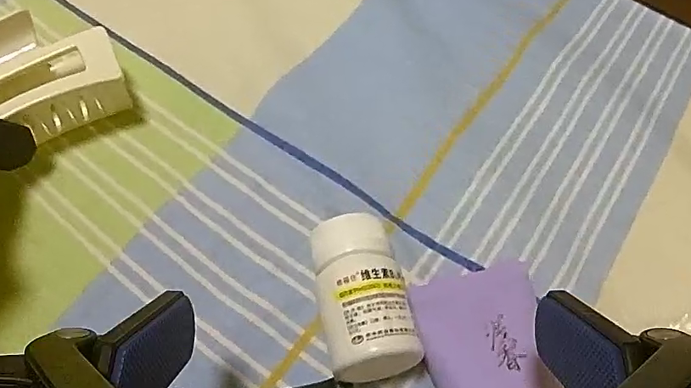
Cropping steadily from the left border, which object starts losing pixels first: the purple tube or the white pill bottle at x=369, y=299?
Answer:
the white pill bottle
With y measured downward from the top of the image, whose center has the lower y number, the white pill bottle at x=369, y=299 or the purple tube?
Answer:
the white pill bottle
Placing a thin print of this photo face up on a lightbox and looking down, which side would the purple tube appear on: right or left?
Answer:
right
